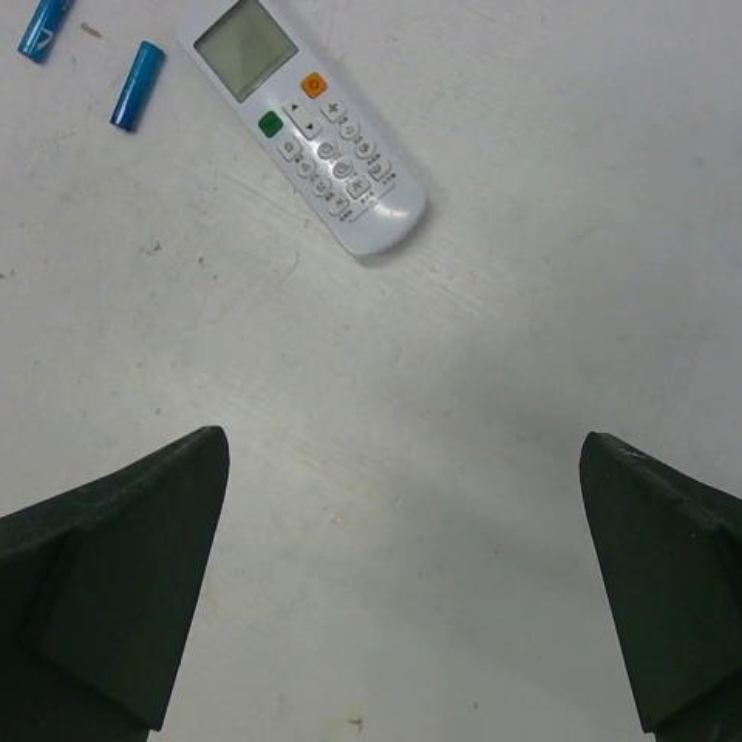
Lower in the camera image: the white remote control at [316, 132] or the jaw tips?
the jaw tips
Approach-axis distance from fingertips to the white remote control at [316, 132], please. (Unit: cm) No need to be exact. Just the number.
19
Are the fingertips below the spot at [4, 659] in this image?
no
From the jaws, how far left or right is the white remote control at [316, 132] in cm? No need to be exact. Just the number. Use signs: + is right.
-4
